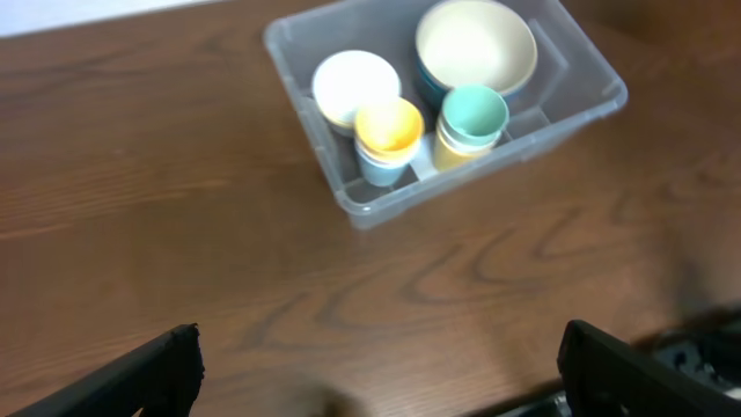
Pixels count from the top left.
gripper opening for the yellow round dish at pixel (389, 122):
7.9 cm.
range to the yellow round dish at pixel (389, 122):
44.9 cm.
